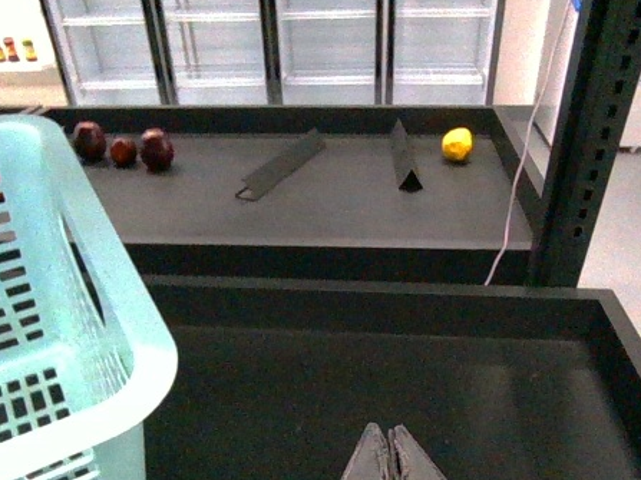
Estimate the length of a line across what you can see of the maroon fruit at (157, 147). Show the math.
Physical size ~ 9.4 cm
Opposite edges: (157, 129), (157, 171)
Apparent size = 171 - 129 = 42 px
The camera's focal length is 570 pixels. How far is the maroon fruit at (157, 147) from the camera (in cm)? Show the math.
Depth = focal length * physical size / apparent size = 570 * 9.4 / 42 = 127.6 cm
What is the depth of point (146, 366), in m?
0.21
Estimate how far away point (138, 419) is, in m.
0.20
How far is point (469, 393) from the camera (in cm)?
70.1
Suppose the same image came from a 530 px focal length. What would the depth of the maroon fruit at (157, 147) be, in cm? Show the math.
Depth = focal length * physical size / apparent size = 530 * 9.4 / 42 = 118.6 cm
